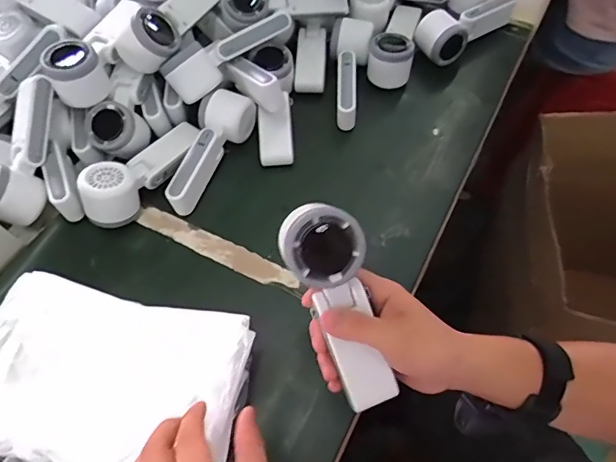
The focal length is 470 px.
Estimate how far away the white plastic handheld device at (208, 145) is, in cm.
56.7
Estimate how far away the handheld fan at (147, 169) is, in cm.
54.9
